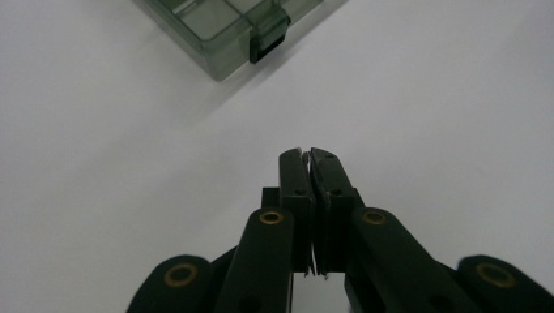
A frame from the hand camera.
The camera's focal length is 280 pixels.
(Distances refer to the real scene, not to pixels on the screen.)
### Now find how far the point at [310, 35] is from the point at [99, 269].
18.4 centimetres

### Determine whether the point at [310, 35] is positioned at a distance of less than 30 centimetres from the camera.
yes

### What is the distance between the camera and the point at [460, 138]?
17.1 centimetres

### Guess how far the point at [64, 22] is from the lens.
18.5 centimetres

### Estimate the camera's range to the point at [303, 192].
8.1 centimetres

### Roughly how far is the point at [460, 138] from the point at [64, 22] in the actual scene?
26.3 centimetres

